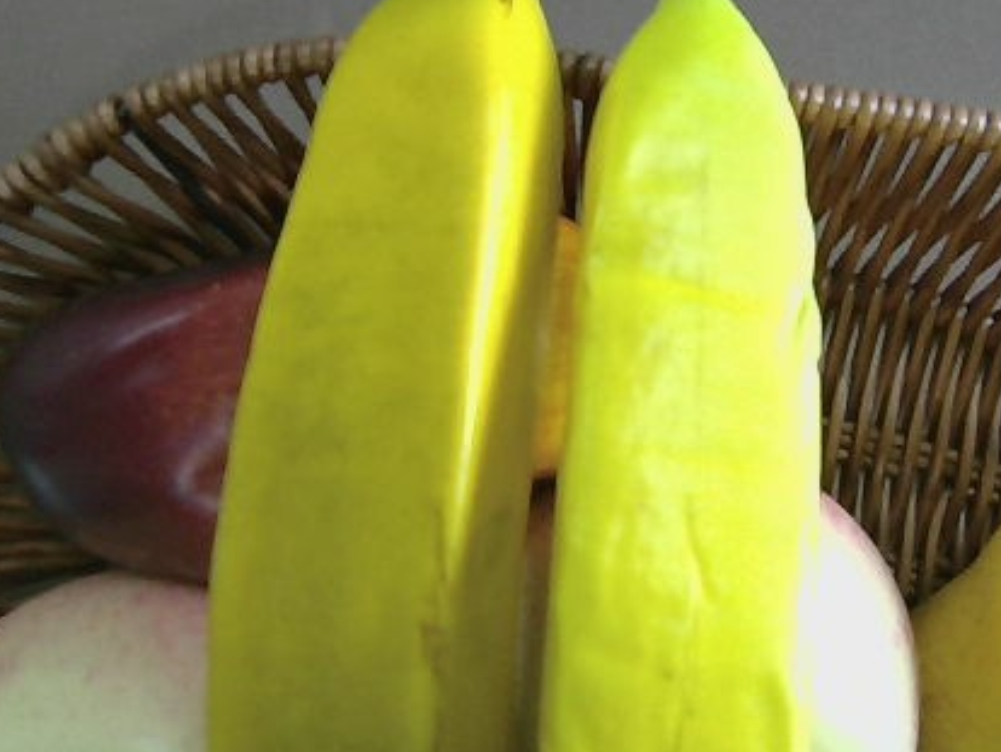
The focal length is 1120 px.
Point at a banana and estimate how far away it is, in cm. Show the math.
Position in the image: (380, 453)
Endpoints: (242, 391), (533, 416)
Size in the image = √((533 - 242)² + (416 - 391)²) = 292 px
Real size ≈ 4.0 cm
Depth = focal length × real size / size in the image = 1120 × 4.0 / 292 = 15.3 cm
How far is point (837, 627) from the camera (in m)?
0.17
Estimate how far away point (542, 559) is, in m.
0.15
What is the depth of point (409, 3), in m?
0.17
